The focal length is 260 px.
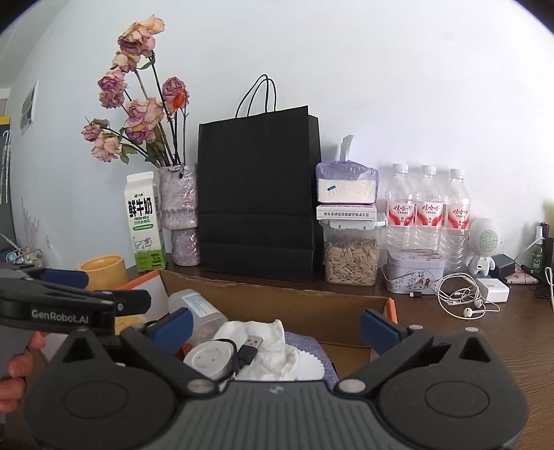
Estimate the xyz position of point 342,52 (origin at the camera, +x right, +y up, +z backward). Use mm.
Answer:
(144, 439, -434)

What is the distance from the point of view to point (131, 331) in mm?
79

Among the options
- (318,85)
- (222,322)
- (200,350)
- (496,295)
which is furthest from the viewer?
(318,85)

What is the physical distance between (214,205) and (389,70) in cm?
48.6

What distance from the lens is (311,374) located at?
0.583 feet

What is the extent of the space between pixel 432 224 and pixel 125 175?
2.916 ft

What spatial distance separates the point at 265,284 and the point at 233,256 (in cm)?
9.7

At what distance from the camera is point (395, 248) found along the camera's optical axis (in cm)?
45.8

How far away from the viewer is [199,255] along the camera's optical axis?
0.570 m

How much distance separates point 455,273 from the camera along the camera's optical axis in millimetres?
410

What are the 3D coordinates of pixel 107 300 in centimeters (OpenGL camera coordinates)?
(-10.5, -3.2, -13.1)

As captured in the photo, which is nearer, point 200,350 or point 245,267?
point 200,350

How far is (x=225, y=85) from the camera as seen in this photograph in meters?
0.541

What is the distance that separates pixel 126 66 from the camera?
39.5 cm

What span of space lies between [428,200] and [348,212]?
0.195 m

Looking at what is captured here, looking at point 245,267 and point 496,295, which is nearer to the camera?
point 496,295

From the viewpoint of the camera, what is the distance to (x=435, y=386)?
0.049 metres

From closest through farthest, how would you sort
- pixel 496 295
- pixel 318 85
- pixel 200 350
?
pixel 200 350 < pixel 496 295 < pixel 318 85

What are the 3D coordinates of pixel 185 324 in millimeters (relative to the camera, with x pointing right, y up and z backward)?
(-45, -37, -118)

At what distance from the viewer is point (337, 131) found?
49.6 cm

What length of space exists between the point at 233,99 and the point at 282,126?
21.7cm

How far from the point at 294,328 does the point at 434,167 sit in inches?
16.18
